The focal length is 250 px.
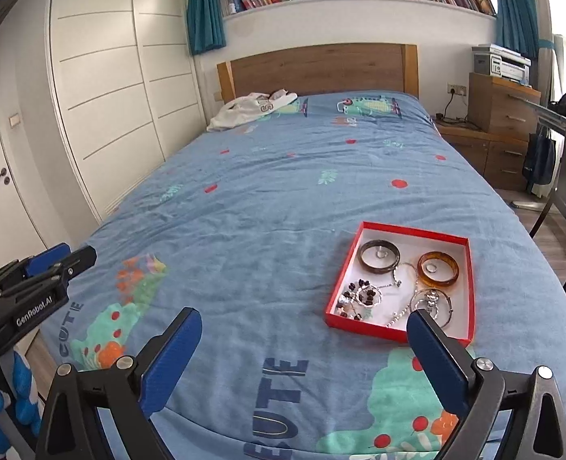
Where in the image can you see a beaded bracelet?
(359, 293)

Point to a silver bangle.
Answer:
(432, 301)

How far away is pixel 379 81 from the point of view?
1.50 metres

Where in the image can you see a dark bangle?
(379,255)

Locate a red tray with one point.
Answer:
[467,279]

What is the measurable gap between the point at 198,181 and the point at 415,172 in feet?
2.33

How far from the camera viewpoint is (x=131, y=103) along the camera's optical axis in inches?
48.51

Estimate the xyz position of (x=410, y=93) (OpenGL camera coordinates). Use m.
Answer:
(0.914, 1.028, -1.476)

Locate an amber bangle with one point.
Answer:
(438, 268)

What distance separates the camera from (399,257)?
0.39 m

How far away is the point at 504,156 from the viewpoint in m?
1.20

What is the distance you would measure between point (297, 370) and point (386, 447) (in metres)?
0.15

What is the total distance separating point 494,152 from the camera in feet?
4.02

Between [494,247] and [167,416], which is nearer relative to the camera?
[167,416]

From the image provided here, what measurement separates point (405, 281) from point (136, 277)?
1.797 feet

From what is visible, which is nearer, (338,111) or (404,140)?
(404,140)

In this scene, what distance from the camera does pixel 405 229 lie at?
40.7 cm

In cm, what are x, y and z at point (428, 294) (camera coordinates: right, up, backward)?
(22.0, -9.9, -32.7)

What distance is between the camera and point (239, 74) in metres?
1.74

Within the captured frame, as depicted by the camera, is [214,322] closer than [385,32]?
Yes

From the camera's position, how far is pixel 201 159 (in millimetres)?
1050

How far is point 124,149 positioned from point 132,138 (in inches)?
3.82
